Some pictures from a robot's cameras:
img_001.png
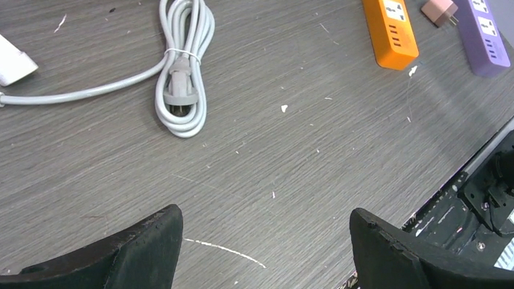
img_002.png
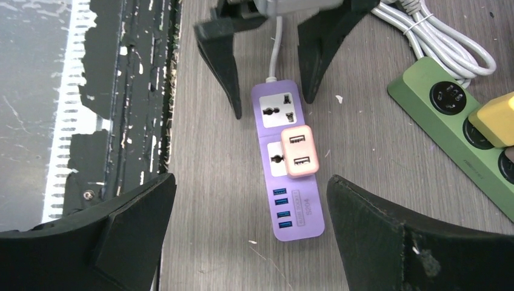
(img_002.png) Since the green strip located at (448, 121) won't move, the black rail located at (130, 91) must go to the right in the image to meet it.
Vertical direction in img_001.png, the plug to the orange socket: up.
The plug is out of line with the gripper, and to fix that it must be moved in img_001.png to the right.
